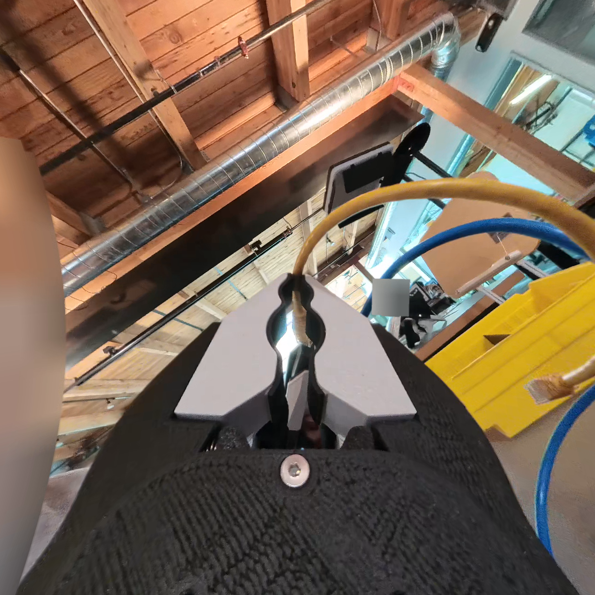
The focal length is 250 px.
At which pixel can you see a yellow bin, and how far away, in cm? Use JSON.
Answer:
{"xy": [528, 347], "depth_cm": 33.8}

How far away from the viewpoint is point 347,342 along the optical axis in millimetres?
87

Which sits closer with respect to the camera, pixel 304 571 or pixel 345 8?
pixel 304 571

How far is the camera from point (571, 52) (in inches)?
101.74

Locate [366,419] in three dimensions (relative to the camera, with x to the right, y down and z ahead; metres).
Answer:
(0.017, 0.031, 0.063)

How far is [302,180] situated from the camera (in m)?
2.664

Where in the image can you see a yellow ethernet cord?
(418,190)

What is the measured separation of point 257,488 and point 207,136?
3179 mm

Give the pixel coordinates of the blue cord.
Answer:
[503, 225]

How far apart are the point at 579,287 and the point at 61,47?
2791mm

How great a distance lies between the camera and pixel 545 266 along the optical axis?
3.058 m

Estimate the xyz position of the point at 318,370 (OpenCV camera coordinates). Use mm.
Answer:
(7, 22, 76)

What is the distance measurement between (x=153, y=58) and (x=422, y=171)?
171.30 inches

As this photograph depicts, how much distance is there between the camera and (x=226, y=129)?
2638 mm

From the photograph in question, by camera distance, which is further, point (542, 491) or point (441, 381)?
point (542, 491)

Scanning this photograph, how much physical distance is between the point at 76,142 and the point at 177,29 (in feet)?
3.802

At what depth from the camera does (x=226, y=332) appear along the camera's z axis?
91 millimetres

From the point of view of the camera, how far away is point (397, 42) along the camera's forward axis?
2294mm

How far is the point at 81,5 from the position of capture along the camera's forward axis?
1.454 m
